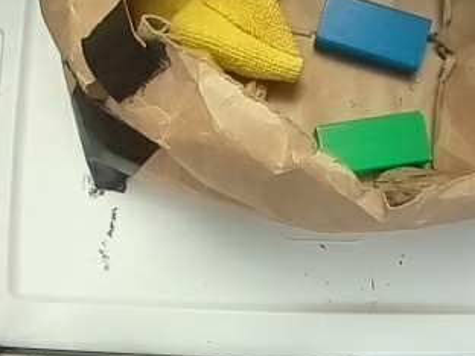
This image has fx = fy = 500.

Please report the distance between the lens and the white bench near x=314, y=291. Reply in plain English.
From the lens, the white bench near x=314, y=291 is about 27.6 centimetres away.
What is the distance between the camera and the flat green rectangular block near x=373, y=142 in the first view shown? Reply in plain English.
The flat green rectangular block near x=373, y=142 in the first view shown sits 27.7 centimetres from the camera.
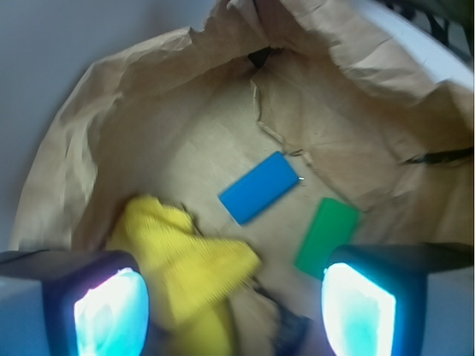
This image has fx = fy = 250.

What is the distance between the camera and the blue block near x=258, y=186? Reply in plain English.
Looking through the camera, the blue block near x=258, y=186 is about 19.2 centimetres away.
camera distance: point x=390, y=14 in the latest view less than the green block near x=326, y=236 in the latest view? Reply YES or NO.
NO.
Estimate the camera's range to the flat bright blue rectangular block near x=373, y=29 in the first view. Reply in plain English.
The z-distance from the camera to the flat bright blue rectangular block near x=373, y=29 in the first view is 28.6 centimetres.
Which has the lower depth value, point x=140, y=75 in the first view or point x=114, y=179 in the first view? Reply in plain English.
Of point x=140, y=75 in the first view and point x=114, y=179 in the first view, the shallower in depth is point x=140, y=75 in the first view.
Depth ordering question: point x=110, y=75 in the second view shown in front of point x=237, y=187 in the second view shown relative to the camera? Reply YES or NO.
YES.
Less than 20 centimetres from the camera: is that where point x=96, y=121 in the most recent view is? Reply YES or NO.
YES.
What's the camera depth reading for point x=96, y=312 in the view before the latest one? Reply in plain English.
Point x=96, y=312 in the view before the latest one appears at a camera distance of 27.6 centimetres.
